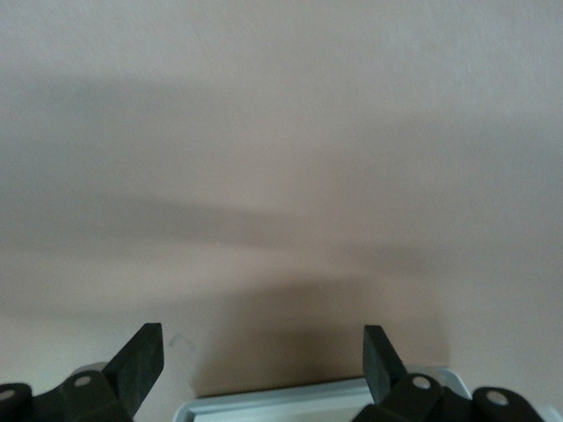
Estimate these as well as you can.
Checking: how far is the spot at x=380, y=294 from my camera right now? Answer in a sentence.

It's roughly 12.0 inches from the lens.

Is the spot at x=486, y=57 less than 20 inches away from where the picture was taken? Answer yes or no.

yes

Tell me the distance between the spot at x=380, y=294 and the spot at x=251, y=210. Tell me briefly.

About 5.5 inches.

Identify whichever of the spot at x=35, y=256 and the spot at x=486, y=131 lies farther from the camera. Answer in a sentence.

The spot at x=35, y=256 lies farther out.

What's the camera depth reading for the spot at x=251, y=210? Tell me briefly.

Maybe 11.0 inches.

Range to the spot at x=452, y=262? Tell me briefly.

11.4 inches from the camera.

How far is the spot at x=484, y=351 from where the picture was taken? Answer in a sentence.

The camera is 12.8 inches from the spot at x=484, y=351.

